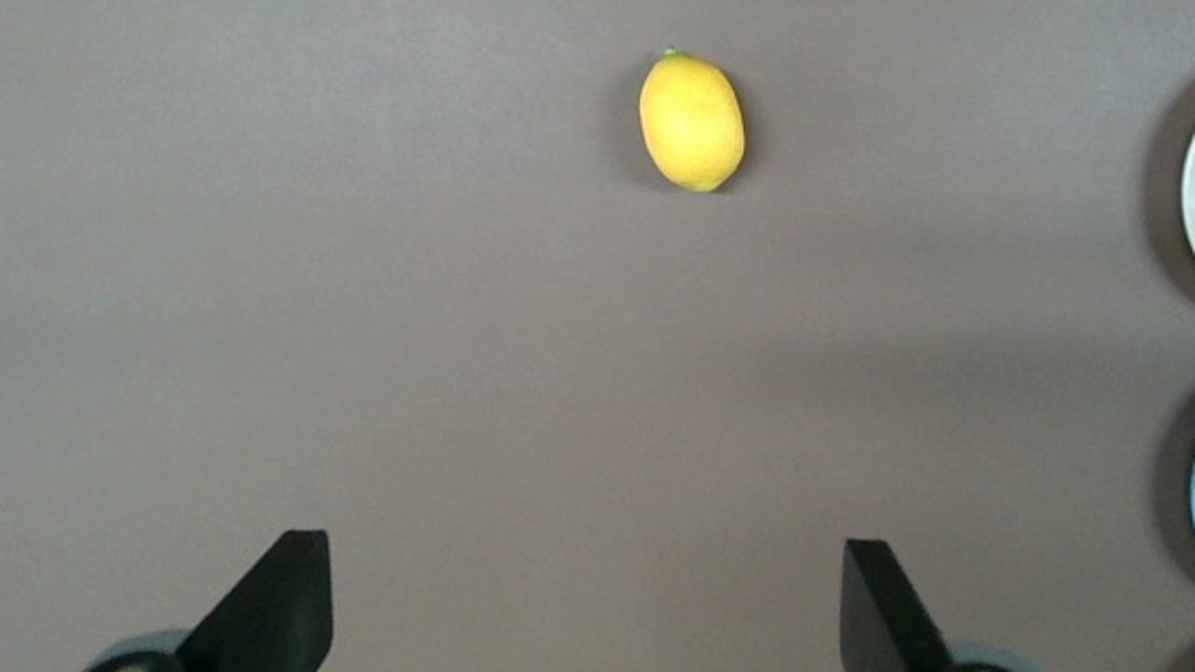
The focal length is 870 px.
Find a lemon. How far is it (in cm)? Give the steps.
Pixel: (692, 124)
Edge pixels: (692, 57), (692, 189)
Size in the image = 189 − 57 = 132 px
Physical size ≈ 8.3 cm
Distance = focal length × physical size / size in the image = 870 × 8.3 / 132 = 54.7 cm
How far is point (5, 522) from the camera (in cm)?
63.8
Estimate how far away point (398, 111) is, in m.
0.59
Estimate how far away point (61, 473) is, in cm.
63.2
